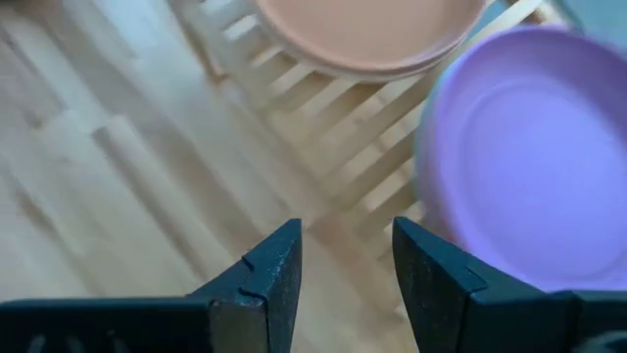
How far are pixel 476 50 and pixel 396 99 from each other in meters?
0.063

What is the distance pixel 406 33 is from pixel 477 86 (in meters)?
0.070

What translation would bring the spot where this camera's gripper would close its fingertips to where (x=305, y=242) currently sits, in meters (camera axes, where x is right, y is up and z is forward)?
(-0.026, -0.060, 0.276)

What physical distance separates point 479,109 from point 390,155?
65 mm

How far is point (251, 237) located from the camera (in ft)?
1.243

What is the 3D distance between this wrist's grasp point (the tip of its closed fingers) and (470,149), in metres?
0.128

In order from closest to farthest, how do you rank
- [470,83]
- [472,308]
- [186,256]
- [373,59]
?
[472,308], [470,83], [373,59], [186,256]

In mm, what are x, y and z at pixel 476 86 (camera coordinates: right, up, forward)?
(101, 58, 201)

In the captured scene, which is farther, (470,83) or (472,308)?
(470,83)

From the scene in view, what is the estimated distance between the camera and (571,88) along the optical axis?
0.223 metres

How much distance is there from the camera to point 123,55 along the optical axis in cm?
39.2

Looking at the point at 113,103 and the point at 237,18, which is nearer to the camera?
the point at 237,18

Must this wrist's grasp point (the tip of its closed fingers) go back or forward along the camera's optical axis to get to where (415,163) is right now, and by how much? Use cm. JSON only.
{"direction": "forward", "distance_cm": 8.6}

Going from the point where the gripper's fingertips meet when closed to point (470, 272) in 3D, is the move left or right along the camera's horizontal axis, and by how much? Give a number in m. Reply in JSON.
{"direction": "right", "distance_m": 0.022}

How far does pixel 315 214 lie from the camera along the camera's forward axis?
39.1 centimetres

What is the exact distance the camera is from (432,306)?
0.077 meters

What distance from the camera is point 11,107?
368mm

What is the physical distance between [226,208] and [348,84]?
0.221 m

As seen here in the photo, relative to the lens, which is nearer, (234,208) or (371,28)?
(371,28)

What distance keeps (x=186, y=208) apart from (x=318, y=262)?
170 millimetres

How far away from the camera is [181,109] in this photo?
1.281 feet

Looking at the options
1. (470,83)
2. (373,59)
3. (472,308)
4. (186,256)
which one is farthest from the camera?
(186,256)

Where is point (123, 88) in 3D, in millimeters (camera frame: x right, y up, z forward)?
(-238, 109, 386)

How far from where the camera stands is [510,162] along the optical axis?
0.205 metres

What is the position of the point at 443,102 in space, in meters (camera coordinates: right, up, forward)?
(0.072, 0.043, 0.182)

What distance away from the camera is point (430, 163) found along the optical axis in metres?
0.178

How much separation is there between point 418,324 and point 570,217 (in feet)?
0.603
